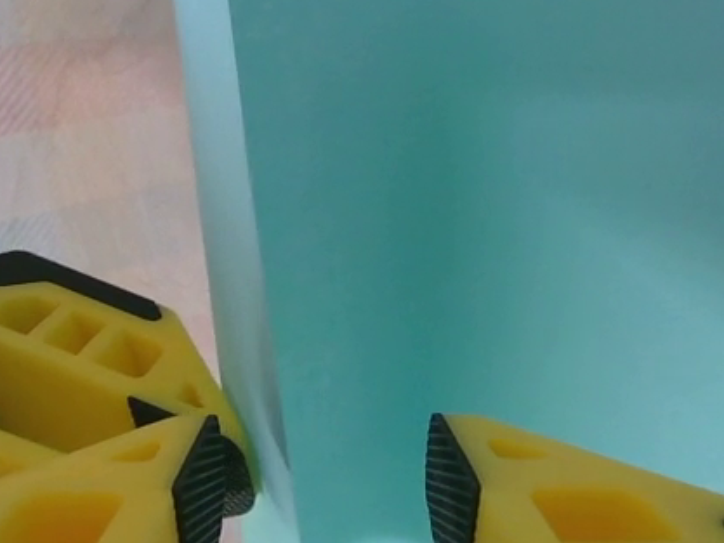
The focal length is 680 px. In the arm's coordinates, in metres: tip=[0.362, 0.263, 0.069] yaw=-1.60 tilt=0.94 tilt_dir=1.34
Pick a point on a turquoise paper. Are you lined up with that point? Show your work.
Turquoise paper: at (519, 98)
Where the gripper would land if lowered vertically: (572, 323)
Offset right in the picture ≈ -0.014 m
Offset up in the picture ≈ 0.040 m
Picture right, in the arm's axes = (cos(yaw), sin(yaw)) = (cos(-1.60), sin(-1.60)) = (-0.029, -1.000)
Picture up, in the arm's axes = (-sin(yaw), cos(yaw)) = (1.000, -0.029)
Move = offset right × picture right + offset up × picture up = -0.014 × (-0.029, -1.000) + 0.040 × (1.000, -0.029) = (0.040, 0.013) m
New position = tip + move = (0.362, 0.263) + (0.040, 0.013) = (0.402, 0.276) m
Length of the move = √(0.040² + 0.013²) = 0.042 m
Lined up (within 0.02 m)? 0.042 ≥ 0.02, so no
